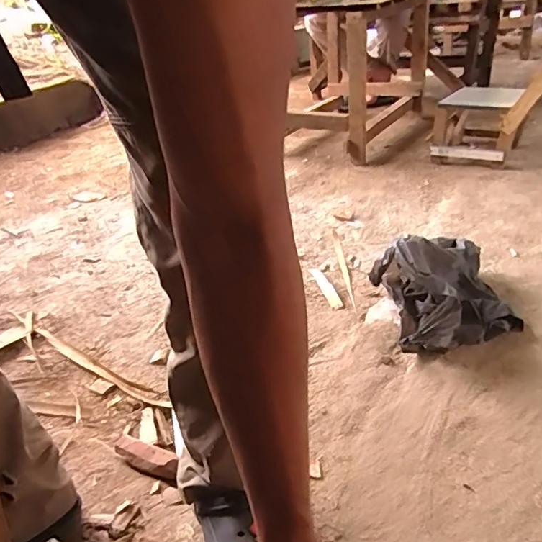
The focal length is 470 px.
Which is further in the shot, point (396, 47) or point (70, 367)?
point (396, 47)

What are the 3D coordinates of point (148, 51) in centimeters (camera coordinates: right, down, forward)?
(-5.3, -9.5, 21.1)

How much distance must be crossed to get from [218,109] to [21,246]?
58.48 inches

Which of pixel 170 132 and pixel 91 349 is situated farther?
pixel 91 349

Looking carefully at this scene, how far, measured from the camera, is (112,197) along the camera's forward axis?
5.952 feet

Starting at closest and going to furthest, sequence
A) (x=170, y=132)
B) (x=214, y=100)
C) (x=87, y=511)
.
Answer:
(x=214, y=100) → (x=170, y=132) → (x=87, y=511)

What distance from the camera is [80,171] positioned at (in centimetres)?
207.7

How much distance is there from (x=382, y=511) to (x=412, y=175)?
1274 millimetres

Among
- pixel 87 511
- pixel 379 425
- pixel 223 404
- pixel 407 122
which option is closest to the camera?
pixel 223 404

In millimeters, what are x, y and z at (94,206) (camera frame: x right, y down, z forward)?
(-632, -227, 1722)

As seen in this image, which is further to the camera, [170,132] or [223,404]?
[223,404]

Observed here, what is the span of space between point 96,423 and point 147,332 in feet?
0.833

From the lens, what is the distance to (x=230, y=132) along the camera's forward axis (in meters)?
0.221

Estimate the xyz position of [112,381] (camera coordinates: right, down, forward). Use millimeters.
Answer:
(-304, 214, 904)

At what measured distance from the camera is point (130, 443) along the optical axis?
72.5cm

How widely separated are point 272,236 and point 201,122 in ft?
0.251

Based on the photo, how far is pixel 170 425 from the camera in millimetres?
796

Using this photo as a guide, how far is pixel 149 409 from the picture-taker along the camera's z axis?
0.827 metres

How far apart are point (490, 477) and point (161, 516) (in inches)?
18.41

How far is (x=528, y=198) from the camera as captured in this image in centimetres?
141.3

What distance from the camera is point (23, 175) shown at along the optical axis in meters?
2.082

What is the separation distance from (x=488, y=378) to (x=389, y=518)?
12.97 inches

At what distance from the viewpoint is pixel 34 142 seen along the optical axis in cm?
250.2
